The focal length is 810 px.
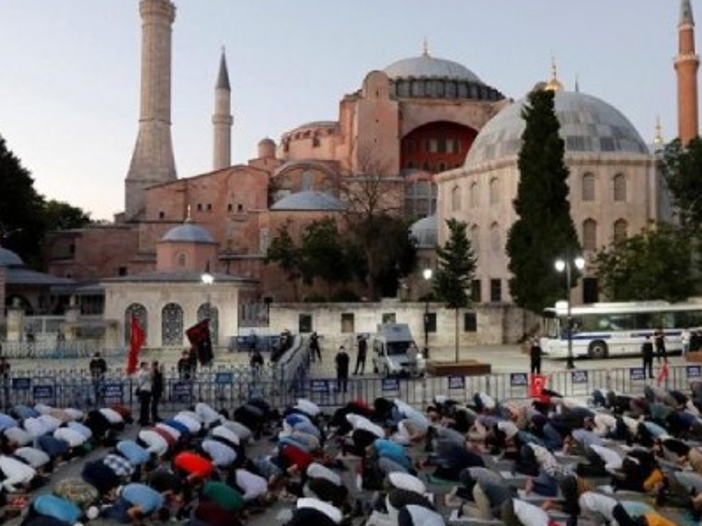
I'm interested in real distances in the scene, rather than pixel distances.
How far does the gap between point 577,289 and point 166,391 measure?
25.2 m

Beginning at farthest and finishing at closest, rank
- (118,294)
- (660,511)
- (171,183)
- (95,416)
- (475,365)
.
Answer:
(171,183) → (118,294) → (475,365) → (95,416) → (660,511)

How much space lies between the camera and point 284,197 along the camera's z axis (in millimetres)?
57697

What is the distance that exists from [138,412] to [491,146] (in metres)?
31.1

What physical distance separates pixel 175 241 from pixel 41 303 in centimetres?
1327

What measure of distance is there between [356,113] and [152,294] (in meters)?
34.0

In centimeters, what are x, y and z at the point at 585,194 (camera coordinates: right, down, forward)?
(1213, -355, 4091)

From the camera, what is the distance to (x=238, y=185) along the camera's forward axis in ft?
190

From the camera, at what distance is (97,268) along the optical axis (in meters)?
58.2

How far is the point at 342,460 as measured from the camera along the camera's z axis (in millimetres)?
13224

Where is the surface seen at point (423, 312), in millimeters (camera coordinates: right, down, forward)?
(3274, 2217, 36252)

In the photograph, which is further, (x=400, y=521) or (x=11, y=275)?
(x=11, y=275)

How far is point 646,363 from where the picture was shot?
2161 cm

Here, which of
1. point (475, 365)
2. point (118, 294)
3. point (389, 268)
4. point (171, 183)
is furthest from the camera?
point (171, 183)

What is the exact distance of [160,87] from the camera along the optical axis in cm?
5922

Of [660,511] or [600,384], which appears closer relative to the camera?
[660,511]

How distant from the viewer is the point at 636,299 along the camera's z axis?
33.6 meters

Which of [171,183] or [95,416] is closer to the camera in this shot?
[95,416]

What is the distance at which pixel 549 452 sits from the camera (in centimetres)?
1152

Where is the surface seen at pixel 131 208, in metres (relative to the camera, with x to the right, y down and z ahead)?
(-16.27, -4.08, 61.46)

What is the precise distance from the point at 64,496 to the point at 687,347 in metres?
22.9

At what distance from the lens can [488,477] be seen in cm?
972

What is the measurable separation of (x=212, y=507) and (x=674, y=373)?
17787 millimetres
